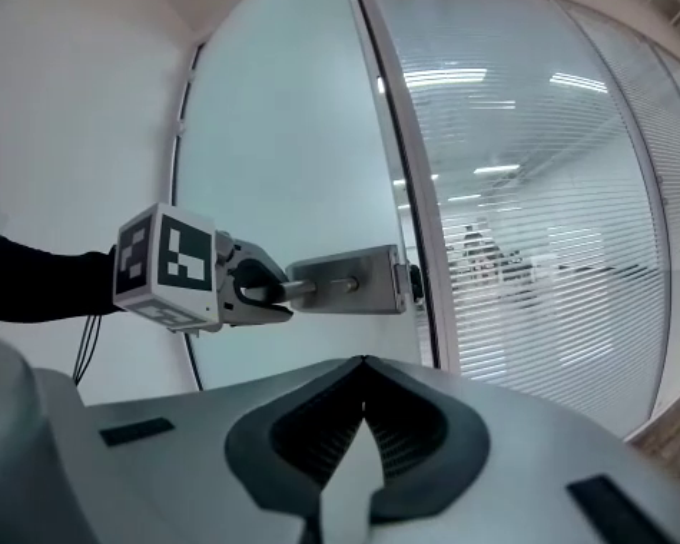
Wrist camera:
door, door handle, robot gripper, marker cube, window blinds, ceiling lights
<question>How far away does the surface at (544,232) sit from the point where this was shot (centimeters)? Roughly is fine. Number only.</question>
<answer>46</answer>
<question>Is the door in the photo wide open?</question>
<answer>No, the door is not wide open.</answer>
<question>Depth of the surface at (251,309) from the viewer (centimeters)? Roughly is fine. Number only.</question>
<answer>25</answer>
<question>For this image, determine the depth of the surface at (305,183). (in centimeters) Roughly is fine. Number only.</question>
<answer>63</answer>
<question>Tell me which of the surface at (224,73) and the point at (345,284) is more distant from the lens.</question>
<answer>surface at (224,73)</answer>
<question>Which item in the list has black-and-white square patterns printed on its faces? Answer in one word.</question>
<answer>Cube</answer>
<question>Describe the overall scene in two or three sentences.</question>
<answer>A gripper with a patterned cube attached is at the metal handle of a frosted glass door. To the right, a glass partition with horizontal blinds shows a bright room with ceiling lights. Another gripper with dark fingers is in the foreground at the bottom.</answer>
